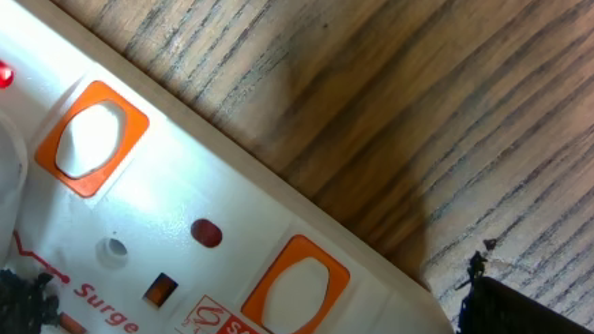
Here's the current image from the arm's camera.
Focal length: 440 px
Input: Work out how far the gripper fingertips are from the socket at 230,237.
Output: I'd put it at 1.5 cm.
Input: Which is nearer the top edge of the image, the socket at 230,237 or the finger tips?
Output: The socket at 230,237 is nearer the top of the image than the finger tips.
